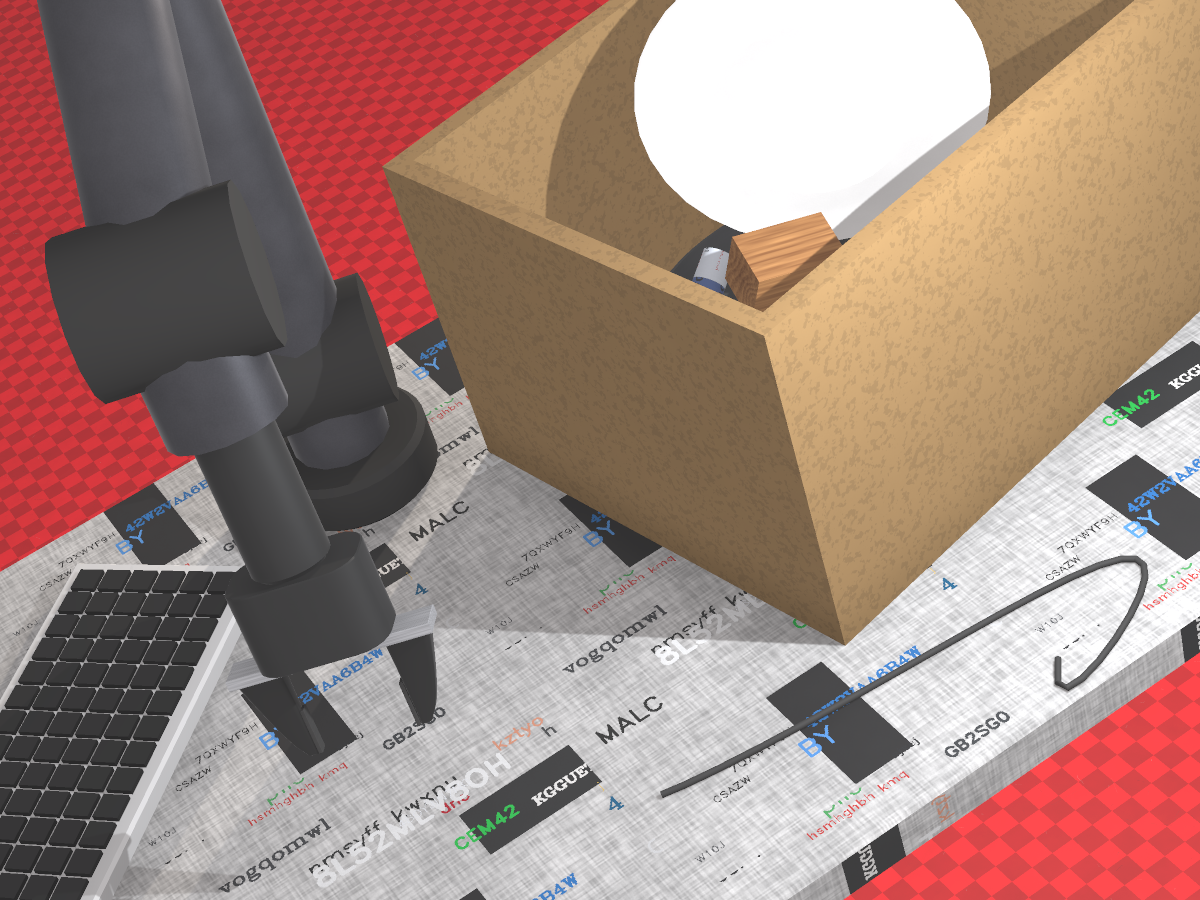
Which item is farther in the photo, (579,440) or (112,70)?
(579,440)

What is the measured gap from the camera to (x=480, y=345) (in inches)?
54.92

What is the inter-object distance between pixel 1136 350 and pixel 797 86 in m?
0.250

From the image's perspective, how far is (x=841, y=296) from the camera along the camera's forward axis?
46.35 inches

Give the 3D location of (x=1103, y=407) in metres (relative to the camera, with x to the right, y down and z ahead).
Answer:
(0.290, -0.025, 1.376)

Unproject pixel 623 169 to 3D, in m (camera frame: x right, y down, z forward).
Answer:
(0.014, -0.171, 1.458)

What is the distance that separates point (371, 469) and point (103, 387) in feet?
1.224

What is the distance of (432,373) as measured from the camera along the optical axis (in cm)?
155.7

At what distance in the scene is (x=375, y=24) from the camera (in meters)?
3.803

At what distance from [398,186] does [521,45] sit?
7.700 ft

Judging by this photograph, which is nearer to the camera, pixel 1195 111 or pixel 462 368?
pixel 1195 111

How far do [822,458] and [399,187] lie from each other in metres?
0.302

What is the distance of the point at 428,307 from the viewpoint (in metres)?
3.198

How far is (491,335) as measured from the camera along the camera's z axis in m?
1.375

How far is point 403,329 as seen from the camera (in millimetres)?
3175

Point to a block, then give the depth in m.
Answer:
(777, 258), 1.243 m

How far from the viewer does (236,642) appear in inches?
55.41
